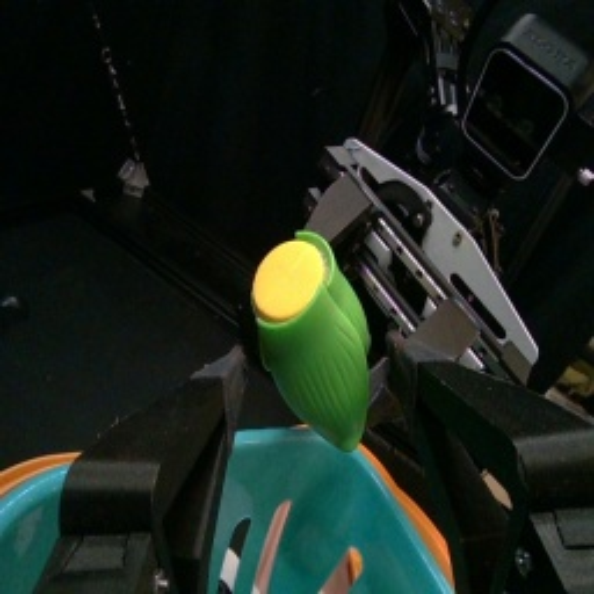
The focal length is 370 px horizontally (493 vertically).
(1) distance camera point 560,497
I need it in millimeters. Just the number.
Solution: 70
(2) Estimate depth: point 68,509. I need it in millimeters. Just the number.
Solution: 68
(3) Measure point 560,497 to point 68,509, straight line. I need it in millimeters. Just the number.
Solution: 95
